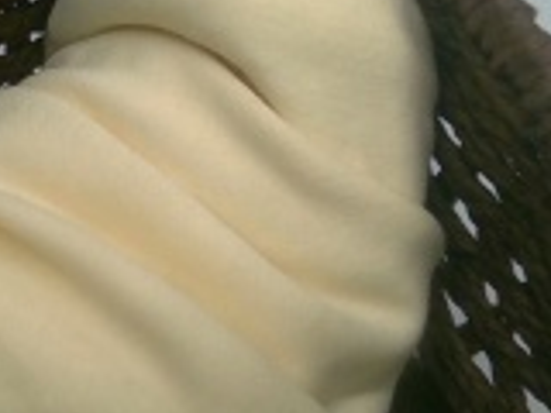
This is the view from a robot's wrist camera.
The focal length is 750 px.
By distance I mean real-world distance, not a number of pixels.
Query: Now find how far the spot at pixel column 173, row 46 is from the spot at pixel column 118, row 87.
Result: 1.2 centimeters
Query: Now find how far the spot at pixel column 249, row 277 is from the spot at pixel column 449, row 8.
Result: 5.4 centimeters
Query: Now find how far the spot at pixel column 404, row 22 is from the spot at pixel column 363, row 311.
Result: 4.9 centimeters
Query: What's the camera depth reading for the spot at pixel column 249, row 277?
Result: 12.0 centimeters
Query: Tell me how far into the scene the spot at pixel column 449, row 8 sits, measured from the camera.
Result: 12.8 centimeters
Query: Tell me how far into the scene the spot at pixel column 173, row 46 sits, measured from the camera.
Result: 13.0 centimeters
